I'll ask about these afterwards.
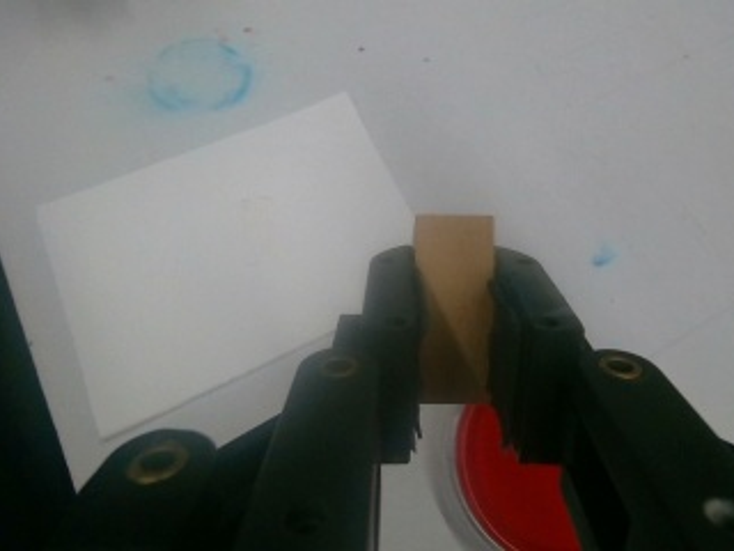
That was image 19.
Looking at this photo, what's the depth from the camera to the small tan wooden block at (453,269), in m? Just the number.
0.095

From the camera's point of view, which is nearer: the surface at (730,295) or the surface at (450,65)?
surface at (730,295)

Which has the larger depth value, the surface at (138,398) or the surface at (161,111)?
surface at (161,111)

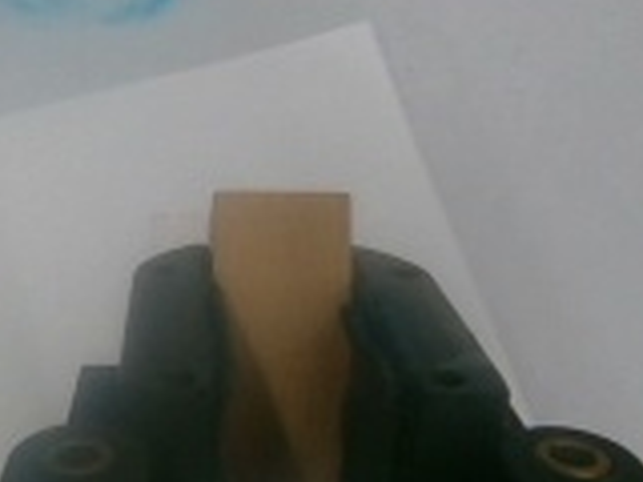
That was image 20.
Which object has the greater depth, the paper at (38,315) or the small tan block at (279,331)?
paper

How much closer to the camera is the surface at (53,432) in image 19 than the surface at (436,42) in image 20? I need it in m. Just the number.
0.034

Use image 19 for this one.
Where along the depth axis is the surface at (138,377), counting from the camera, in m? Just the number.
0.198

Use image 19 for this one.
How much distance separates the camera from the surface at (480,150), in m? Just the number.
0.233

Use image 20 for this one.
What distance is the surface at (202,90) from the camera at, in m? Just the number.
0.208

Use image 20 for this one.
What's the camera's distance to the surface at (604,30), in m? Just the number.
0.238

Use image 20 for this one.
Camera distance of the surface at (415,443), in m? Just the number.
0.078

